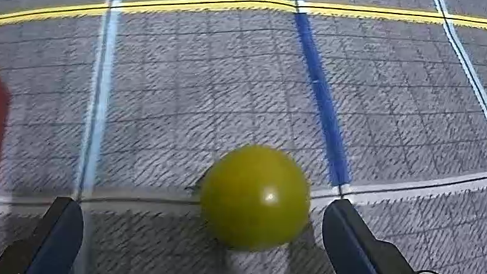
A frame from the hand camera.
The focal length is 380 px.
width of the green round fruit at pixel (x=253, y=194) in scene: 35 millimetres
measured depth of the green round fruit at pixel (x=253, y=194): 112 millimetres
